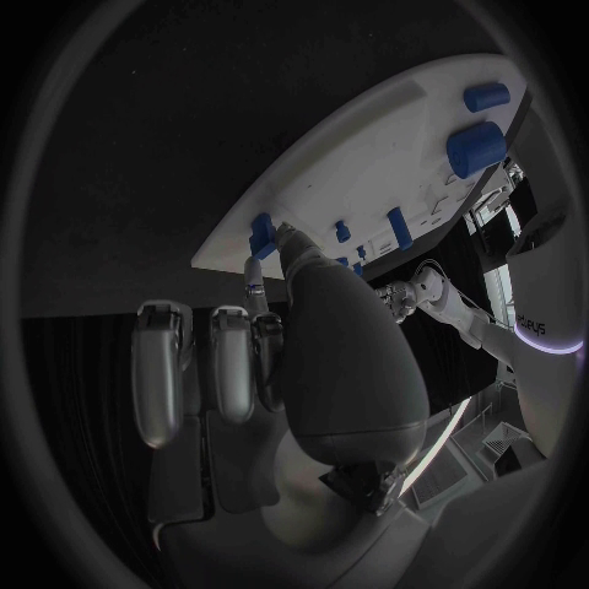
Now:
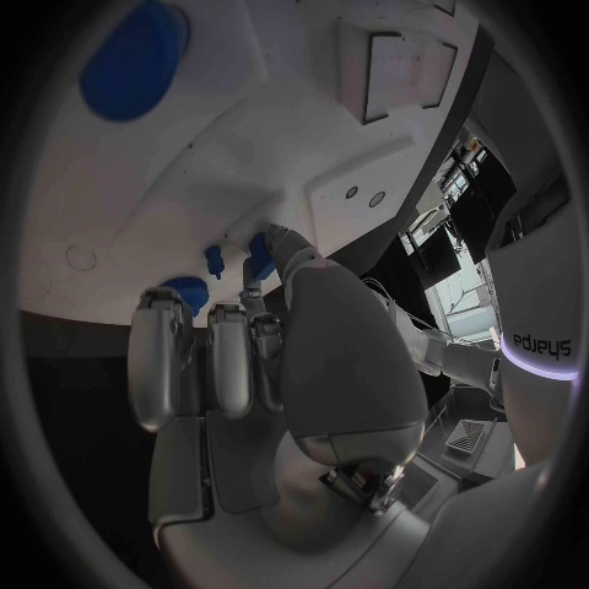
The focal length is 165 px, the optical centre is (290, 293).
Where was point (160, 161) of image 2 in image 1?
[376, 232]
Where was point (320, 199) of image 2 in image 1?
[409, 228]
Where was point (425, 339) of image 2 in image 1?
[470, 315]
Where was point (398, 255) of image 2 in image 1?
[460, 235]
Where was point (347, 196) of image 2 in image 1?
[421, 225]
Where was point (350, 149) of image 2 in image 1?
[424, 211]
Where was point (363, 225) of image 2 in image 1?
[428, 230]
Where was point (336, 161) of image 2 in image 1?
[418, 215]
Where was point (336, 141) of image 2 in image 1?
[420, 211]
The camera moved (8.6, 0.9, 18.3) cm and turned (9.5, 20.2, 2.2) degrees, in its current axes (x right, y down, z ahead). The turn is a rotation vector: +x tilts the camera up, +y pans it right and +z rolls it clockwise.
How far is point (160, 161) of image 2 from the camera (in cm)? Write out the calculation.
Match in image 1: (376, 232)
Lens distortion: too large to triangulate
Estimated depth ≈ 4.4 cm
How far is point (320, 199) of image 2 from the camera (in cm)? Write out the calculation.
Match in image 1: (409, 228)
Lens distortion: too large to triangulate
Estimated depth ≈ 12.6 cm
